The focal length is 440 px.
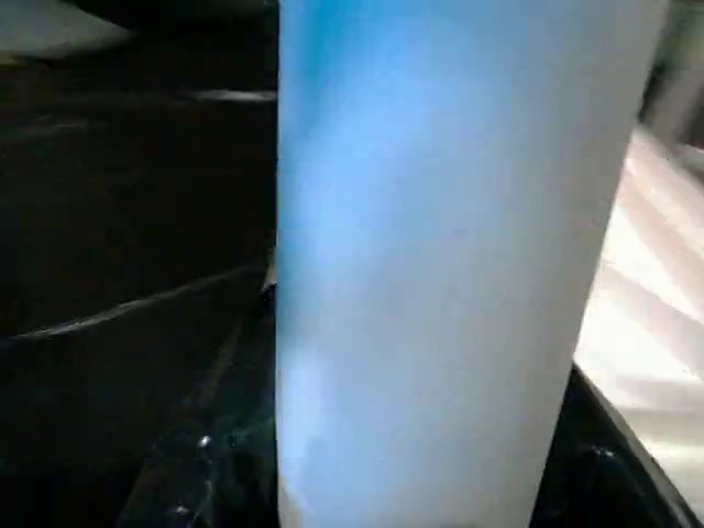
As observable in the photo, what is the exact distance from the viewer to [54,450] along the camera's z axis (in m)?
0.221

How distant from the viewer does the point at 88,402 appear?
0.238 meters

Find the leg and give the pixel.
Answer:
[440, 264]

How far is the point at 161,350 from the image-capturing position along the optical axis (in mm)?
267

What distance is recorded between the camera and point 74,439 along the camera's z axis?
0.226m

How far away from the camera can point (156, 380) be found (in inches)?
9.91

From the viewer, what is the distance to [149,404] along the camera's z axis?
9.54 inches

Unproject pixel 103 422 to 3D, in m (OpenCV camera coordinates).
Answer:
(-0.132, 0.085, 0.234)

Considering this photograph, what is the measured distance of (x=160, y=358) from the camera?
26.3 centimetres

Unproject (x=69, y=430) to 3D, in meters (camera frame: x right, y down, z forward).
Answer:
(-0.146, 0.086, 0.228)

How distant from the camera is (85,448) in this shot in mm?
226
